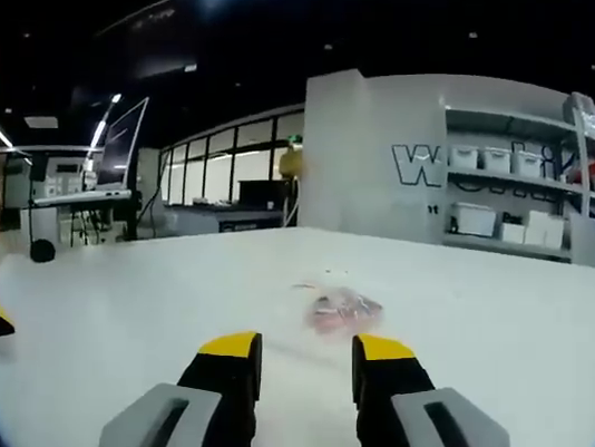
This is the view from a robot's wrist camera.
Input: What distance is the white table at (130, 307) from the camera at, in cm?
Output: about 21.0 cm
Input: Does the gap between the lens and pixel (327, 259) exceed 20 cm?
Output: yes
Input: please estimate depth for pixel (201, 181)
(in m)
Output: about 4.781 m
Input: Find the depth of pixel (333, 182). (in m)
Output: about 2.756 m
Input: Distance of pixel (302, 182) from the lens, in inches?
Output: about 114.6 in
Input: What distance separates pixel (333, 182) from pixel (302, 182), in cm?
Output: about 39.9 cm
